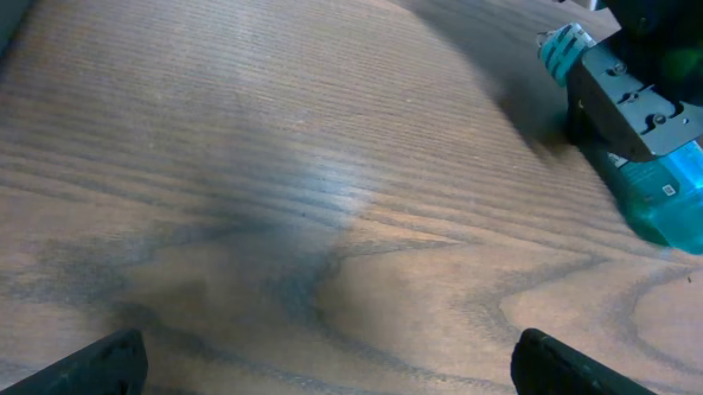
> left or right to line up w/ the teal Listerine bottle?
That's right.
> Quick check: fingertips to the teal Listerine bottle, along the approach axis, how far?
0.157m ahead.
